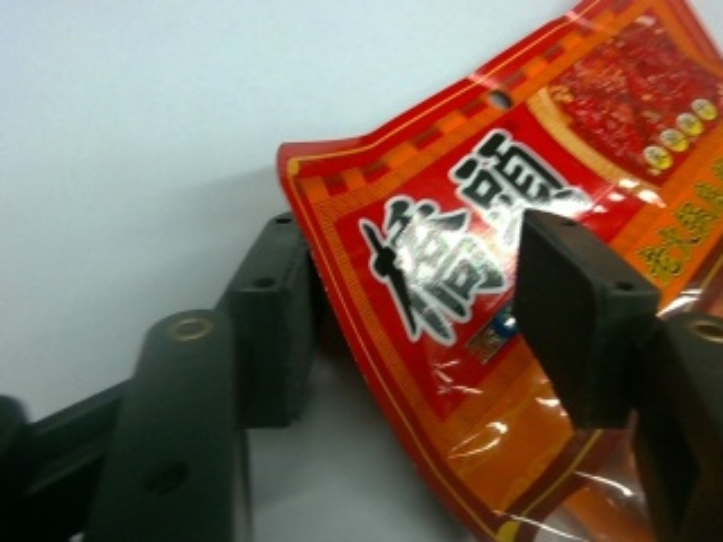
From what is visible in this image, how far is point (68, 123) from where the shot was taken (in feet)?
0.37

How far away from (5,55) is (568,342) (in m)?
0.14

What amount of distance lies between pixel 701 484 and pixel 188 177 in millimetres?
109

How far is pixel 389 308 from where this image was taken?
103mm

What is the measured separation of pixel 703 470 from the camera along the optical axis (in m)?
0.05

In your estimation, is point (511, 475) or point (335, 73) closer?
point (511, 475)

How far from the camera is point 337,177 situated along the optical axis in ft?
0.38

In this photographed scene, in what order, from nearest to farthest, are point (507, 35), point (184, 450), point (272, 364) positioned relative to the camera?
1. point (184, 450)
2. point (272, 364)
3. point (507, 35)

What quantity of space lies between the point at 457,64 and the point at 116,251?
110 millimetres

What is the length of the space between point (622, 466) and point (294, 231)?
7.7cm

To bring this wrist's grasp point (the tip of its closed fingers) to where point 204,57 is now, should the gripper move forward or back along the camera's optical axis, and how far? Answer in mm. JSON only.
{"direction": "forward", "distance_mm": 21}

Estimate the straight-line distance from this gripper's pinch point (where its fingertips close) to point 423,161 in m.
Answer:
0.03

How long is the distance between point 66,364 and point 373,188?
72 mm

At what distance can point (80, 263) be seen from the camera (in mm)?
101

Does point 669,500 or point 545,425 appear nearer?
point 669,500

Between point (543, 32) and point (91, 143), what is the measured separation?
0.14m

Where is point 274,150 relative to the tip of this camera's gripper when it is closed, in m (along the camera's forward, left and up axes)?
(0.015, 0.032, 0.025)

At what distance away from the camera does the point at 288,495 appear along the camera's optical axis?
0.303 feet

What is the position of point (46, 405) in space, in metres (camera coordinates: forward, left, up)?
(0.091, 0.056, -0.024)

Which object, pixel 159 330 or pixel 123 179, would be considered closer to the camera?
pixel 159 330

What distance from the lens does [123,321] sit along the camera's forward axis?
0.323ft

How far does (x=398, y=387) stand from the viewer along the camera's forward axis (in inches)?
3.72

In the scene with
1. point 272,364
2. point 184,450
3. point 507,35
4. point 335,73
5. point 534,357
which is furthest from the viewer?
point 507,35

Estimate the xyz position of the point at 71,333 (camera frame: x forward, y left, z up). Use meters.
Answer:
(0.095, 0.055, -0.012)

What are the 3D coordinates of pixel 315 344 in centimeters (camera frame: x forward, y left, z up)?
(10.3, 0.9, -1.5)

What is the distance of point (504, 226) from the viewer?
12.1 cm

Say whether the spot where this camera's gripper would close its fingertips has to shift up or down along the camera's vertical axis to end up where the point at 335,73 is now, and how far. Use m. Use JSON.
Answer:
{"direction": "up", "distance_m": 0.050}
